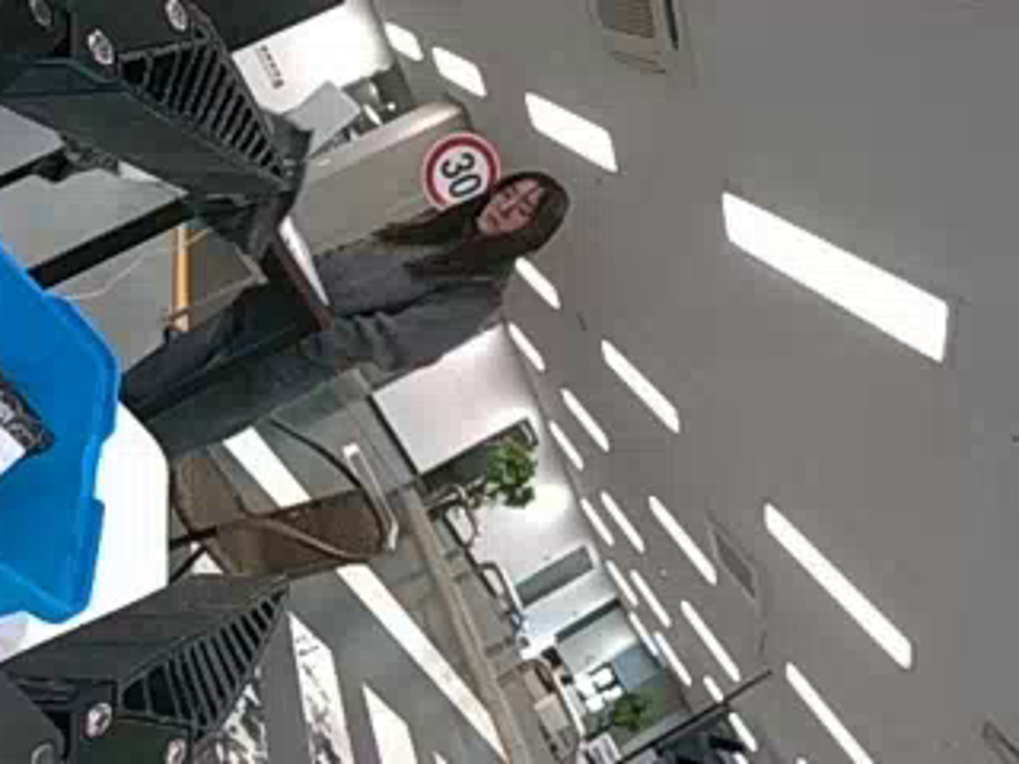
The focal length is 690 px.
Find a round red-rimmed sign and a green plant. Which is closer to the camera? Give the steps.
Round red-rimmed sign: pixel (460, 167), depth ≈ 393.8 cm
Green plant: pixel (507, 472), depth ≈ 723.3 cm
Comparison: 393.8 < 723.3
Closer to the camera: round red-rimmed sign
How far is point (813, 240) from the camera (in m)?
2.852
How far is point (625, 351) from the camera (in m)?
5.531
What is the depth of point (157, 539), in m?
0.710
